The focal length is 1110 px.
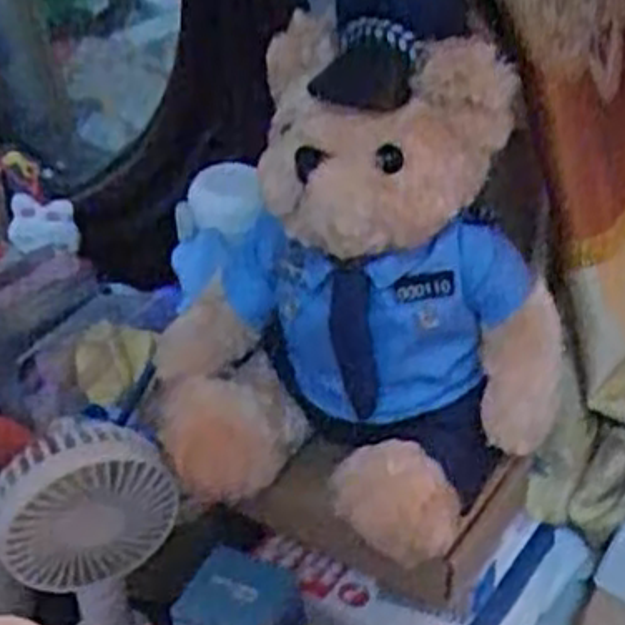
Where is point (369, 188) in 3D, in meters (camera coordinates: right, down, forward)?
(0.026, -0.055, 0.503)

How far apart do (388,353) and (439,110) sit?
0.431 feet

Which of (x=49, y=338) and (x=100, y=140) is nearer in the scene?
(x=49, y=338)

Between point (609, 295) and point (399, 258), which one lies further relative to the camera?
point (609, 295)

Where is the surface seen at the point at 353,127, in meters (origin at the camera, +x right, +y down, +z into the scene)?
(0.019, -0.082, 0.507)

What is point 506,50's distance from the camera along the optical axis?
21.10 inches

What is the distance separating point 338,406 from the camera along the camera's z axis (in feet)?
1.978

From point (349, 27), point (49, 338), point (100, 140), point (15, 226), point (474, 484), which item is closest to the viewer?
point (349, 27)

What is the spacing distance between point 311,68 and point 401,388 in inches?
6.60

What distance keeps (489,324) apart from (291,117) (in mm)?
153

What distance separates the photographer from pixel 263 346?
635 millimetres

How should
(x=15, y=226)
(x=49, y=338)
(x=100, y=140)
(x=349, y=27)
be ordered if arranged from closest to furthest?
(x=349, y=27) < (x=49, y=338) < (x=15, y=226) < (x=100, y=140)

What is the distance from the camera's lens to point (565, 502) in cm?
69.1

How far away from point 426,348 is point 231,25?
16.26 inches

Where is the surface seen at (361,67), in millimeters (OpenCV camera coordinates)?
(23, -110, 519)

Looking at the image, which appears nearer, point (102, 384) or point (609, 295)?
point (609, 295)

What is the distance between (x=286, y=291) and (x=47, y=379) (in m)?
0.253

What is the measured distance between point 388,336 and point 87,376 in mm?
281

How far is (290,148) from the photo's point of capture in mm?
519

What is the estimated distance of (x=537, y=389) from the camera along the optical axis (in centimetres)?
56.1

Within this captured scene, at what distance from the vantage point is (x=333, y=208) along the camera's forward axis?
0.503m

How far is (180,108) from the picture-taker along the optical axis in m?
0.913

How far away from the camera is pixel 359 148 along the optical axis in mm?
501
